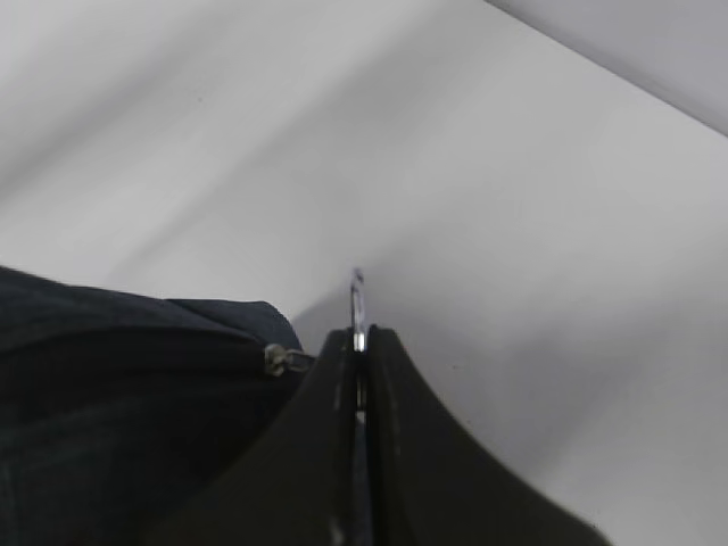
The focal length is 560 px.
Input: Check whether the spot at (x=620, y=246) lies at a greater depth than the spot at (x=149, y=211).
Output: no
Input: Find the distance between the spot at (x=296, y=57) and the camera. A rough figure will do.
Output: approximately 356mm
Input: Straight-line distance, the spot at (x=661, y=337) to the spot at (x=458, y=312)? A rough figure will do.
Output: approximately 87mm
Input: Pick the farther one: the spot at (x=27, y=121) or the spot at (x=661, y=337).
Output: the spot at (x=27, y=121)
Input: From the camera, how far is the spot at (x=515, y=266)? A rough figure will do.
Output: approximately 270mm
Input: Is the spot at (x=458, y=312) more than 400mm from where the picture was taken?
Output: no
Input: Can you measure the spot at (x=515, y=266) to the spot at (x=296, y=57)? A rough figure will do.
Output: approximately 195mm
